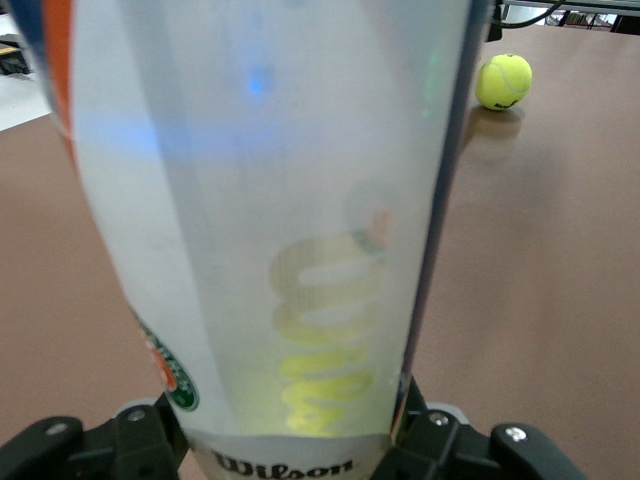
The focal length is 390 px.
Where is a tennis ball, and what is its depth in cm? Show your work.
Position in the image: (503, 84)
Edges: (487, 61), (518, 101)
Apparent size = sqrt((518 - 487)^2 + (101 - 61)^2) = 51 px
Physical size ≈ 6.3 cm
Depth = focal length * physical size / apparent size = 390 * 6.3 / 51 = 48.2 cm
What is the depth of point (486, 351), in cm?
23.4
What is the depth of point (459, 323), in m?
0.249
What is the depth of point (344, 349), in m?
0.083
